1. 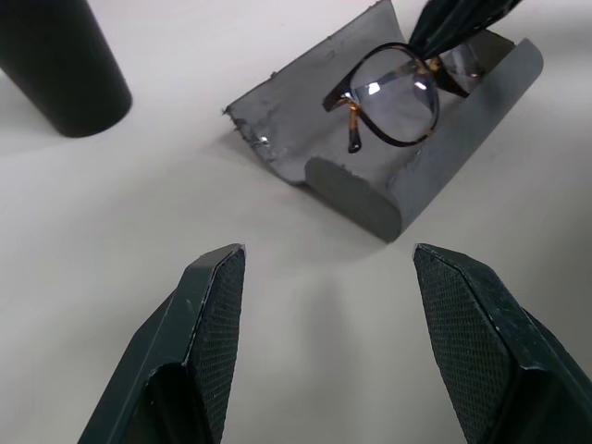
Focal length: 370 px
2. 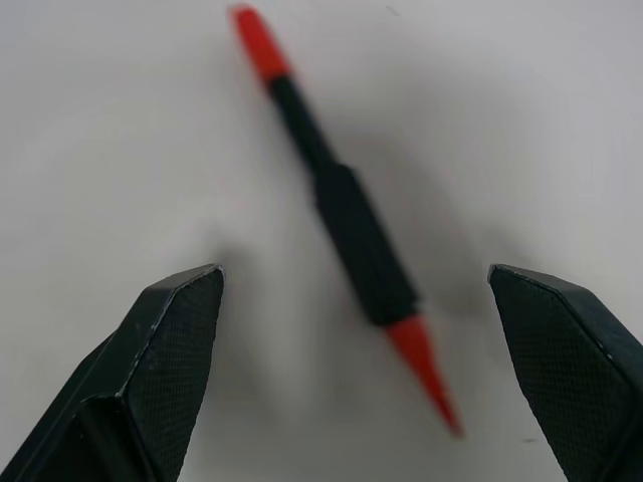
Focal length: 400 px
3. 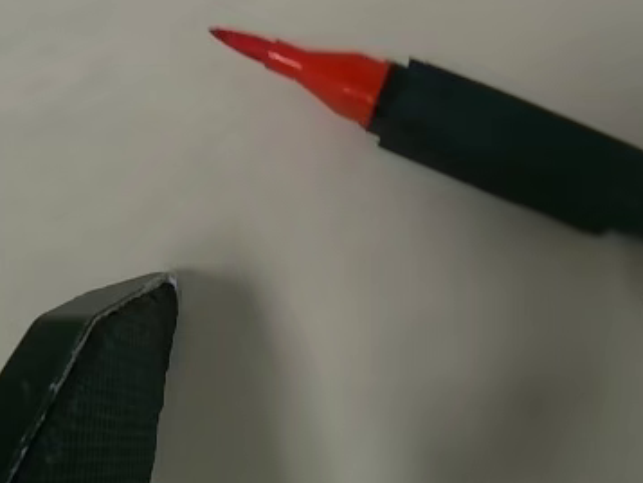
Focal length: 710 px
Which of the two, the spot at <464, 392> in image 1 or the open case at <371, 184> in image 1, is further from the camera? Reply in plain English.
It's the open case at <371, 184> in image 1.
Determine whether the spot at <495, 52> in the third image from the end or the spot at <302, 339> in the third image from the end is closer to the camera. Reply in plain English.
The closer one is the spot at <302, 339> in the third image from the end.
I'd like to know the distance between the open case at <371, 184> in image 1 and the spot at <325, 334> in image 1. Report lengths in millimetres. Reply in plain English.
Just about 66 millimetres.
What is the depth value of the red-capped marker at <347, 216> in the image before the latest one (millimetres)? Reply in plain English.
The red-capped marker at <347, 216> in the image before the latest one sits about 109 millimetres away.
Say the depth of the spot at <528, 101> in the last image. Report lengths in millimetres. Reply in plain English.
109 millimetres.
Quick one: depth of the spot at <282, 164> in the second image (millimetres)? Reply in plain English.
Looks like 115 millimetres.
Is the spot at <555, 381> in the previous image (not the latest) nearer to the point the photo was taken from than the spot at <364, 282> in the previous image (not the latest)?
Yep
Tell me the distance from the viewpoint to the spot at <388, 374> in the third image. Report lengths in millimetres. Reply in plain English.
That's 102 millimetres.
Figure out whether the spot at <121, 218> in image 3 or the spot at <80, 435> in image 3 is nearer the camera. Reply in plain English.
The spot at <80, 435> in image 3 is in front.
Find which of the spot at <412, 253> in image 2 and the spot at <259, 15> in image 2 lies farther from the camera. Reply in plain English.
The farther one is the spot at <259, 15> in image 2.
